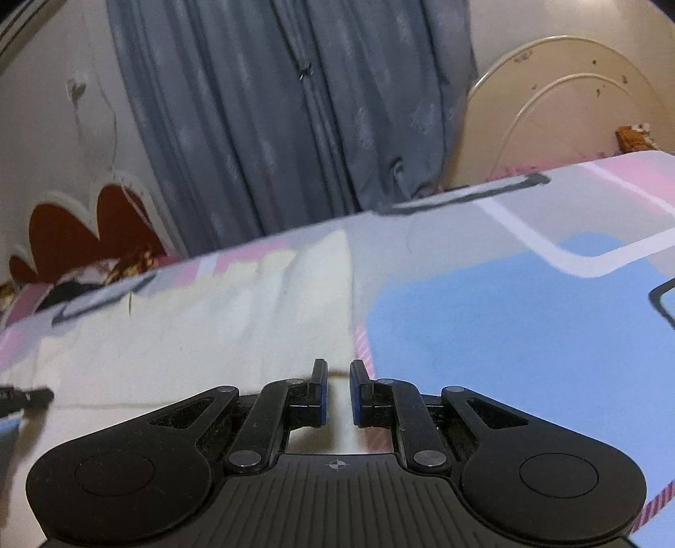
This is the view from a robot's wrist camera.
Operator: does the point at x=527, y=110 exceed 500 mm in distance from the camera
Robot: yes
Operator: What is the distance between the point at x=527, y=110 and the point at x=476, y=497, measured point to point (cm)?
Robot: About 143.1 cm, straight-line.
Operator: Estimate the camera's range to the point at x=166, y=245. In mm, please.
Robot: Somewhere near 1234 mm.
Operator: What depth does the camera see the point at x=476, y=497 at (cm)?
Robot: That's 4.2 cm.
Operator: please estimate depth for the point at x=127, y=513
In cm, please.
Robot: I'd say 3.4 cm.
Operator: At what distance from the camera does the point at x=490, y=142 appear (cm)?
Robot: Maybe 104.2 cm.
